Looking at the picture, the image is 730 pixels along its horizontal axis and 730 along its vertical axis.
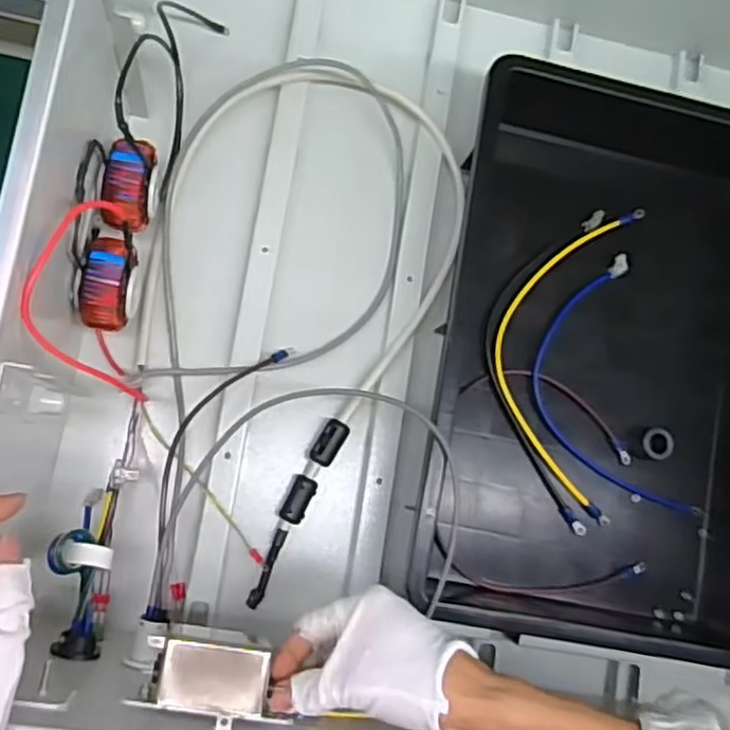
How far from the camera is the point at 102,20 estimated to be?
474mm

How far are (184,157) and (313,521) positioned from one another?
1.060 ft

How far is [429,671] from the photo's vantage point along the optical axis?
39.5 centimetres

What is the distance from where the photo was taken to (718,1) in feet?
2.324

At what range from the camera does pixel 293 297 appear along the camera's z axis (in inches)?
24.44

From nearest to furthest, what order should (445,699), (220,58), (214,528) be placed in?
(445,699)
(214,528)
(220,58)

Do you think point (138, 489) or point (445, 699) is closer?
point (445, 699)

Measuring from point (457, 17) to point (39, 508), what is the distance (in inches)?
22.13

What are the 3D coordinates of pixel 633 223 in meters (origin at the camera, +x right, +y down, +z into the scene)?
(0.235, -0.126, 0.674)

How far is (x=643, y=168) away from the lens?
0.674 metres

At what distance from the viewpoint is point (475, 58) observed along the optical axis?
67.9cm

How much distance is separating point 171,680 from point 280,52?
51.5 cm

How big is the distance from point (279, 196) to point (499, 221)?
191mm

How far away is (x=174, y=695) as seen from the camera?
15.92 inches

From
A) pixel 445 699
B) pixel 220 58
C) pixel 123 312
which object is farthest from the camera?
pixel 220 58

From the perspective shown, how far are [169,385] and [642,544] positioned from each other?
420 millimetres

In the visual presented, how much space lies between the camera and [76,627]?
471 millimetres

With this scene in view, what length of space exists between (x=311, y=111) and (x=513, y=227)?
0.668 feet

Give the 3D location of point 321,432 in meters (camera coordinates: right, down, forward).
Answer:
(-0.038, 0.055, 0.605)

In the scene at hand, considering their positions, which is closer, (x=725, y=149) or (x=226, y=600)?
(x=226, y=600)

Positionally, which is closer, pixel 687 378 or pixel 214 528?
pixel 214 528

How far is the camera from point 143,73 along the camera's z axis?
0.608 metres

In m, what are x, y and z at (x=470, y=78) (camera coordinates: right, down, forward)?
(0.092, -0.258, 0.670)
